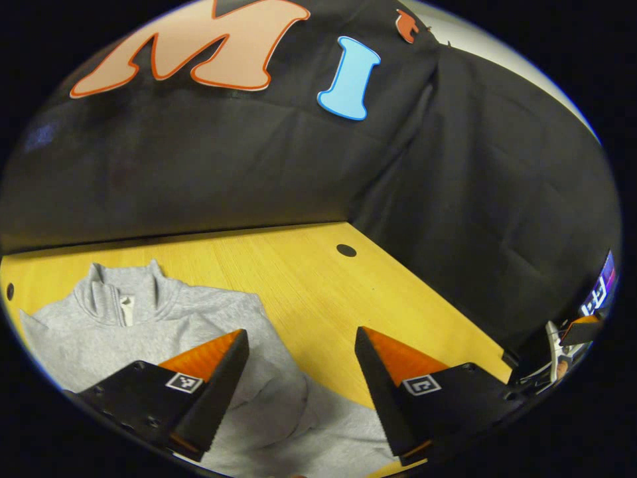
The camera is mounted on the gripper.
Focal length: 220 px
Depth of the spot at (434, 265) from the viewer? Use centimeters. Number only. 56.3
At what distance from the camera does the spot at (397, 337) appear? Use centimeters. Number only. 29.0
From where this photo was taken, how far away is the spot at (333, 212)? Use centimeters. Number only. 51.1
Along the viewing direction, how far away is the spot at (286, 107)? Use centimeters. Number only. 30.5
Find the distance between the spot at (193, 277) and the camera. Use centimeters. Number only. 27.6
